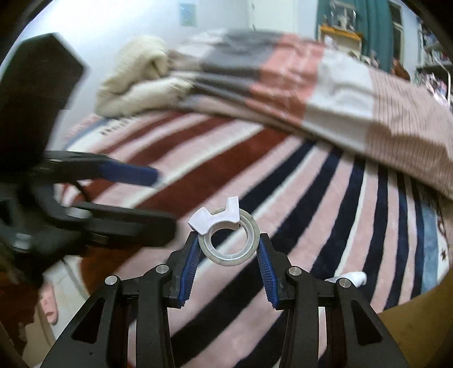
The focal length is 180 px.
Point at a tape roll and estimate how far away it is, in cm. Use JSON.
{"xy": [247, 221], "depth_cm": 11.3}
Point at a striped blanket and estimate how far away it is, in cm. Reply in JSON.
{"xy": [340, 212], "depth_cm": 23.4}
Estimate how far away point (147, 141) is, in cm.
38.4
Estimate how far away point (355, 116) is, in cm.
27.8
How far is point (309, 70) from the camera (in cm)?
33.7
